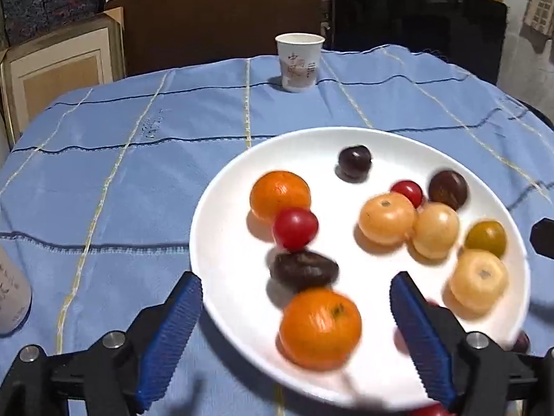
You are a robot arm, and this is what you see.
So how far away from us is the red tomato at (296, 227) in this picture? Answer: About 0.201m.
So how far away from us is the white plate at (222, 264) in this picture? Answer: About 0.208m.
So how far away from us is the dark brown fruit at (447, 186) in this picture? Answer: About 0.256m.
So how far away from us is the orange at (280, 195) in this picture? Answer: About 0.224m.
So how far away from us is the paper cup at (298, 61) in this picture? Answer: About 0.436m.
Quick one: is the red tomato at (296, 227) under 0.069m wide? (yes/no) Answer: yes
